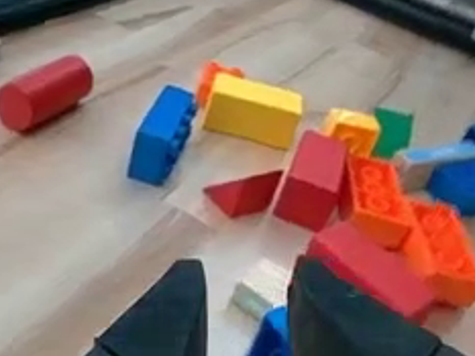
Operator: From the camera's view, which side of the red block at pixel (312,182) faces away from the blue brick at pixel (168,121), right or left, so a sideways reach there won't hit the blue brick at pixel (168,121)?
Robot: right
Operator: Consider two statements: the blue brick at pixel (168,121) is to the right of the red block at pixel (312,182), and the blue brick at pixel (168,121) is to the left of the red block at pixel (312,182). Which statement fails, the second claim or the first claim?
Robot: the first claim
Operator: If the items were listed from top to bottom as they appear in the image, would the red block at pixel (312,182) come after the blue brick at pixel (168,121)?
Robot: yes
